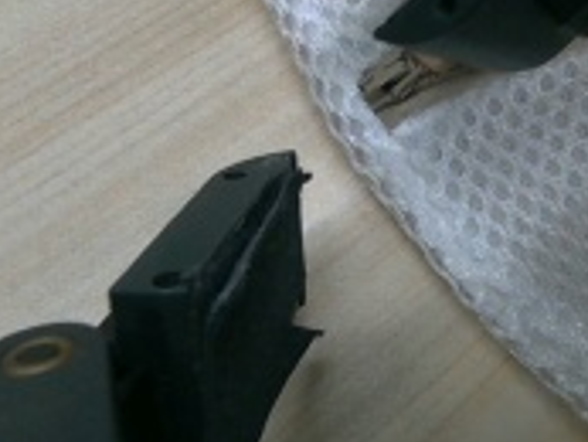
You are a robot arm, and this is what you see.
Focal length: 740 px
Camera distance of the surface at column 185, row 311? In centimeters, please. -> 6.7 centimeters
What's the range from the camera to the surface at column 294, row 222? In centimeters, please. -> 9.3 centimeters
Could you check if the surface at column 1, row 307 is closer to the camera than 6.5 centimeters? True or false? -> false
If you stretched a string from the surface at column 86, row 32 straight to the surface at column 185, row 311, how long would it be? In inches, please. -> 3.0 inches
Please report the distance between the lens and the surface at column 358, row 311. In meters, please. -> 0.114 meters
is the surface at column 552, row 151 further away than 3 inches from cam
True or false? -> true
